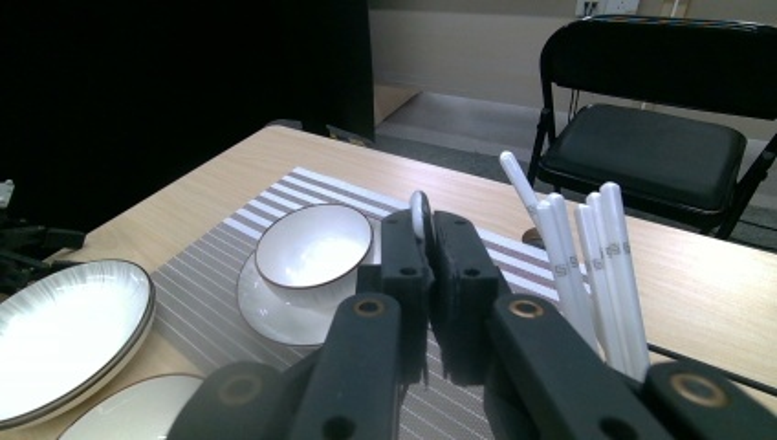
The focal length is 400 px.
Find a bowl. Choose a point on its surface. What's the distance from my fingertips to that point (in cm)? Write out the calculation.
Where the fingertips would meet: at (419, 242), depth ≈ 11.2 cm
Bowl: at (314, 244), depth ≈ 41.5 cm
Forward = object depth - fingertip depth = 41.5 - 11.2 = 30.3 cm
Right of the fingertips ≈ -8.5 cm
Down from the fingertips ≈ 2.1 cm
Distance = √(forward² + right² + down²) = √(30.3² + (-8.5)² + 2.1²) = 31.5 cm
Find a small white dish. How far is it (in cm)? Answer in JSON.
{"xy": [136, 415], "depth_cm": 26.5}
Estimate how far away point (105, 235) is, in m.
0.553
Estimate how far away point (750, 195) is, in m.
0.777
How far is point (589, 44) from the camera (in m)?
0.768
